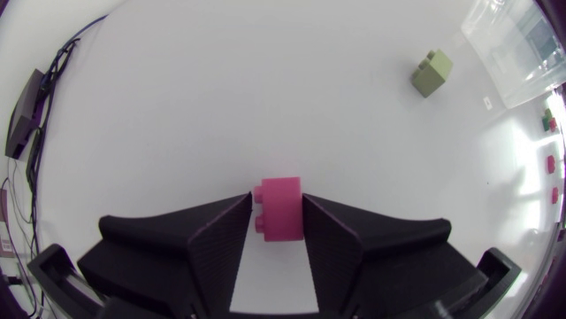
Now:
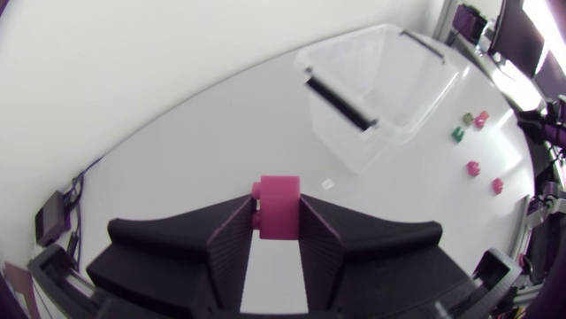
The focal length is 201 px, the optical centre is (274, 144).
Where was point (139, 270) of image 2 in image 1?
on the gripper
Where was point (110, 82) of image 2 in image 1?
out of view
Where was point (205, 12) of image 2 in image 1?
out of view
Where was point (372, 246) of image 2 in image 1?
on the gripper
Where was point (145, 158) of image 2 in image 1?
out of view
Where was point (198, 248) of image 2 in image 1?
on the gripper
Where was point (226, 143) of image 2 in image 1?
out of view
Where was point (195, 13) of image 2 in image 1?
out of view
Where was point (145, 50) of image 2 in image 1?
out of view
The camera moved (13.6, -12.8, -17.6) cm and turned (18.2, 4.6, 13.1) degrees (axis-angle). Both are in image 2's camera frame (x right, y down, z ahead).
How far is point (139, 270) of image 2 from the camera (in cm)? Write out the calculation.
Same point in image 1: it moves with the camera, so can't triangulate
Estimated depth ≈ 3.2 cm
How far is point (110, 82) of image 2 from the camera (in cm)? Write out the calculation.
Same point in image 1: out of view, so can't triangulate
Estimated depth ≈ 32.2 cm
